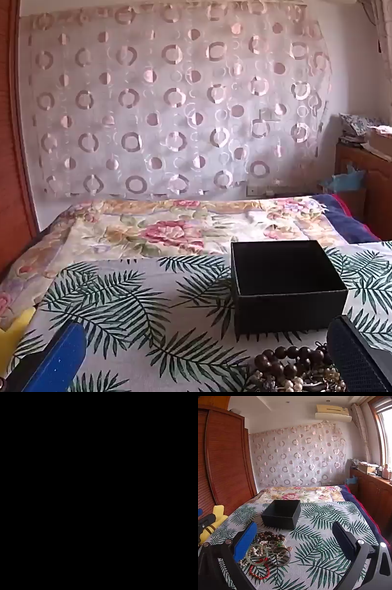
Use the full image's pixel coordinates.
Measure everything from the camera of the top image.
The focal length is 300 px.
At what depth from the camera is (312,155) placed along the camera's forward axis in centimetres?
225.3

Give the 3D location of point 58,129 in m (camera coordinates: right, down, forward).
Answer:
(-1.041, -0.529, 2.072)

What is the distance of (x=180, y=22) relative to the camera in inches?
75.84

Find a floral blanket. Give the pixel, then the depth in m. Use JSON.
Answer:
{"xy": [188, 226], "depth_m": 1.335}

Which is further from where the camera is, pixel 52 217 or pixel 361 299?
pixel 52 217

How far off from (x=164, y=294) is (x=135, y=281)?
0.191 feet

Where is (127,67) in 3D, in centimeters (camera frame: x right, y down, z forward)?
(-49.7, -93.9, 199.5)

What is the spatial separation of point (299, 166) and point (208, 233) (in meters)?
1.324

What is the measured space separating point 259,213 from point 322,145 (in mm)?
1192

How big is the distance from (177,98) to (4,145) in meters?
1.315

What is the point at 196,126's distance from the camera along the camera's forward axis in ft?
7.100

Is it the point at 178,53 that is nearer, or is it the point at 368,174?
the point at 368,174

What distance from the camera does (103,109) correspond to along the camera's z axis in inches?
81.52

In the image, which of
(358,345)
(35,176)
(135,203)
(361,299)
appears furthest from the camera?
(35,176)

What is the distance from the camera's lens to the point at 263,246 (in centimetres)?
41.6

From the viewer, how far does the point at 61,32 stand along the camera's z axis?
6.080 feet

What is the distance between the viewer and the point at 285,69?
6.760 ft

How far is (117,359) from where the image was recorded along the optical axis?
0.936ft
